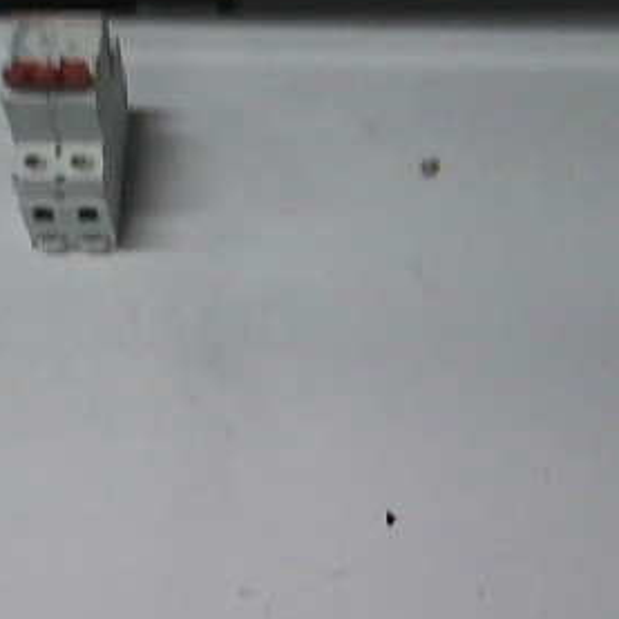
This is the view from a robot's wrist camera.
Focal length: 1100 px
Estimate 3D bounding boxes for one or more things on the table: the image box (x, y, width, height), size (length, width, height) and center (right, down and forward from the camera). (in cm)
1. gray terminal block: [2, 13, 125, 240]; [6.1, 3.9, 7.6]; [-9.5, -6.5, 44.5] cm

